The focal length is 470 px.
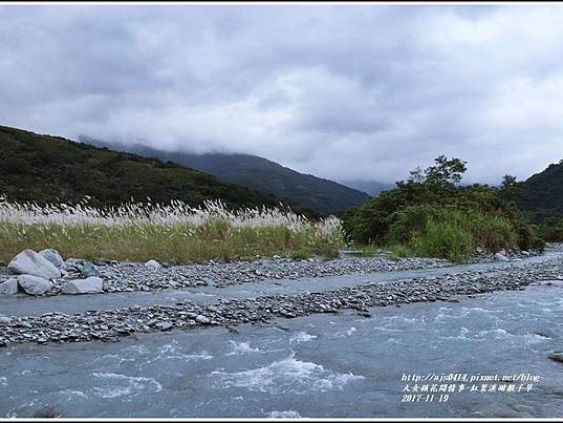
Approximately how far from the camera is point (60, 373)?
12.5ft

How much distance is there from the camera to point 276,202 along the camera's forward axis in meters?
41.0

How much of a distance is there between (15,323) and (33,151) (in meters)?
35.7

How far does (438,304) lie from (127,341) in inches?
173

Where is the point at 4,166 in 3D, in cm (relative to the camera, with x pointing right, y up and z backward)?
(-1886, 307, -3271)

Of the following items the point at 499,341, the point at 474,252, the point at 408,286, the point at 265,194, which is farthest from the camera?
the point at 265,194

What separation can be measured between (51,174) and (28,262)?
29381 millimetres

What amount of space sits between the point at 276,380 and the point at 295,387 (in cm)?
21

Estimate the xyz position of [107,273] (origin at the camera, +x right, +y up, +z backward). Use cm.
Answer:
(-307, -109, -844)

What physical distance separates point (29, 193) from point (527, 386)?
30976mm

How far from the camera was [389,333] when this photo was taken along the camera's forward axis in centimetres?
525

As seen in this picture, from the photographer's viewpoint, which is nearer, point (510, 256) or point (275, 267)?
point (275, 267)

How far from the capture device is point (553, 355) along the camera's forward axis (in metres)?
4.47

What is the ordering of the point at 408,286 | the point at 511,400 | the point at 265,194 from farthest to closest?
1. the point at 265,194
2. the point at 408,286
3. the point at 511,400

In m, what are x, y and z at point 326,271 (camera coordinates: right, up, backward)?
(0.95, -1.26, -9.98)

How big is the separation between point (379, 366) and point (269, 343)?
1.15 meters

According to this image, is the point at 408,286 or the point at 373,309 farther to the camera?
the point at 408,286

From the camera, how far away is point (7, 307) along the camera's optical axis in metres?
5.98

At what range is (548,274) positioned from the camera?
34.5 ft

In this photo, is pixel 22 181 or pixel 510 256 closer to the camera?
pixel 510 256

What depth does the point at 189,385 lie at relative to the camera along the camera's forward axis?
3627mm

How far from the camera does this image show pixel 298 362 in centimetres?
419

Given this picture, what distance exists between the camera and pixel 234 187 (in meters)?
40.6
